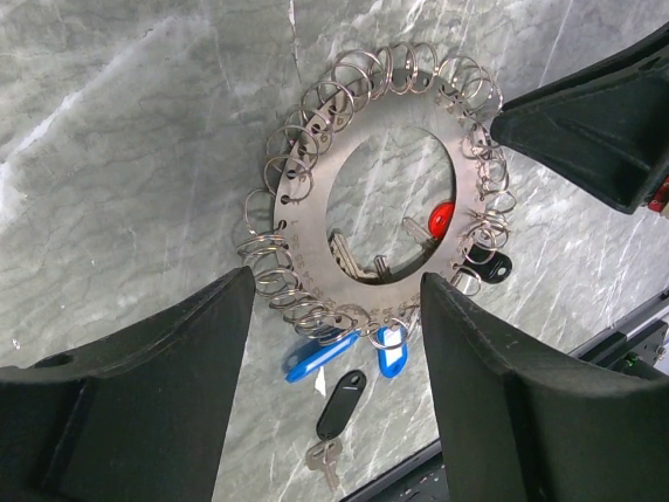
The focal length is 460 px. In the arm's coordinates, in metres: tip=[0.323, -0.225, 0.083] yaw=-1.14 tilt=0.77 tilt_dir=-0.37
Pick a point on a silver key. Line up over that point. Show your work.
Silver key: pixel (322, 455)
Where the gripper would land: (250, 215)
Gap right in the picture ≈ 0.037 m
Gap up in the picture ≈ -0.171 m
Picture right, in the arm's axes = (cos(yaw), sin(yaw)) = (cos(-1.14), sin(-1.14)) = (0.418, -0.909)
Picture up, in the arm's axes = (-sin(yaw), cos(yaw)) = (0.909, 0.418)
Move = gap right × picture right + gap up × picture up = 0.037 × (0.418, -0.909) + (-0.171) × (0.909, 0.418) = (-0.140, -0.105) m
Goal = tip + move = (0.323, -0.225) + (-0.140, -0.105) = (0.183, -0.330) m
Length of the move = √((-0.140)² + (-0.105)²) = 0.175 m
Lined up already (within 0.02 m)? 0.175 ≥ 0.02, so no
